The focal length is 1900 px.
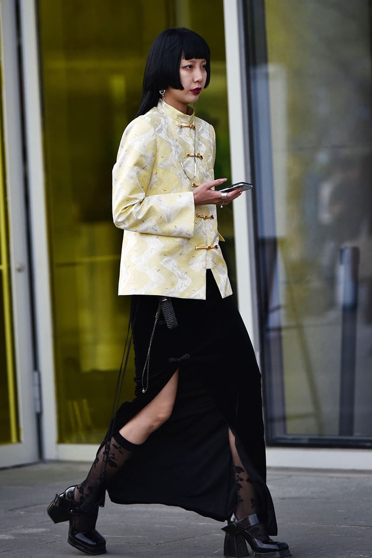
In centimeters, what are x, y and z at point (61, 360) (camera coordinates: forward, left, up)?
(1145, 75, -49)

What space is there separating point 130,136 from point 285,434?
4.31 meters

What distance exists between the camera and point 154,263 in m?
6.04

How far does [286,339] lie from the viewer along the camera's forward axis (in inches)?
419

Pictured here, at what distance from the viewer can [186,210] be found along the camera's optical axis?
5973 millimetres

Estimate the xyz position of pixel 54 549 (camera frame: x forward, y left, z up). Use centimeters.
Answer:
(670, 47, -95)

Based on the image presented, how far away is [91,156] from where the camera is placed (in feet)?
37.1

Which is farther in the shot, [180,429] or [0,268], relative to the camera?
[0,268]

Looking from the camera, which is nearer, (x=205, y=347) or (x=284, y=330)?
(x=205, y=347)

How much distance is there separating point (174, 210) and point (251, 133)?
4.25m

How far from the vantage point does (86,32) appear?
1131cm

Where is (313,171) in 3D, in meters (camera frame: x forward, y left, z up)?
(11.21, -0.75, 0.63)

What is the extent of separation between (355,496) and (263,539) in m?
2.22

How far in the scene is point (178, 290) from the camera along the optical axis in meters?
6.03

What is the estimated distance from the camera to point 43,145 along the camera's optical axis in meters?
11.4

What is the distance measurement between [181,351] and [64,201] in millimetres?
5330

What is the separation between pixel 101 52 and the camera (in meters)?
11.2

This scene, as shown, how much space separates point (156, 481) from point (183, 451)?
137mm

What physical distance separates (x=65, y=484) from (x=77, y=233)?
2.13 metres

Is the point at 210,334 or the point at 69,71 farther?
the point at 69,71

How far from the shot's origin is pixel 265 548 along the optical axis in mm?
5965
